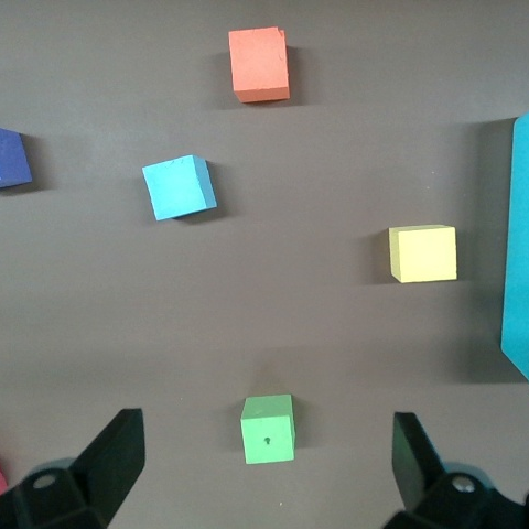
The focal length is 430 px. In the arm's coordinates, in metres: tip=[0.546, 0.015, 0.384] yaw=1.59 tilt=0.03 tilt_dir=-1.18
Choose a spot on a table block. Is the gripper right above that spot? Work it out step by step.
Table block: pixel (423, 250)
Spot straight below the gripper: (296, 274)
Offset right in the image ≈ 0.146 m
Offset up in the image ≈ 0.035 m
Image right, in the arm's axes = (cos(yaw), sin(yaw)) = (cos(1.59), sin(1.59)) = (-0.019, 1.000)
Image up, in the arm's axes = (-sin(yaw), cos(yaw)) = (-1.000, -0.019)
Move = offset right × image right + offset up × image up = 0.146 × (-0.019, 1.000) + 0.035 × (-1.000, -0.019) = (-0.038, 0.145) m
Goal = tip + move = (0.546, 0.015) + (-0.038, 0.145) = (0.508, 0.160) m
Length of the move = √((-0.038)² + 0.145²) = 0.150 m
Lined up (within 0.02 m)? 0.150 ≥ 0.02, so no
